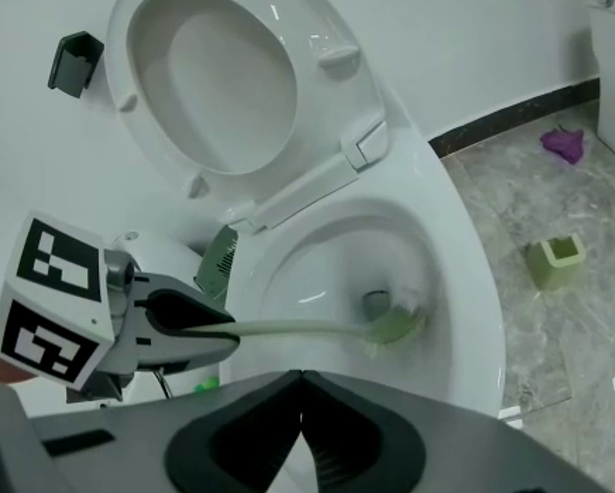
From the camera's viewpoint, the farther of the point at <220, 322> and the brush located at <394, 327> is the brush located at <394, 327>.
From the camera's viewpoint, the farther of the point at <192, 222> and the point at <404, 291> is the point at <192, 222>.
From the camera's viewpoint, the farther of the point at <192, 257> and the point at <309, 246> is the point at <192, 257>.
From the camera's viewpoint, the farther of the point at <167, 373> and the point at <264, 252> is the point at <264, 252>.
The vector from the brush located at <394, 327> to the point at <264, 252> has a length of 24 cm.
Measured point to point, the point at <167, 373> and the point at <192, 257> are 75 cm apart.
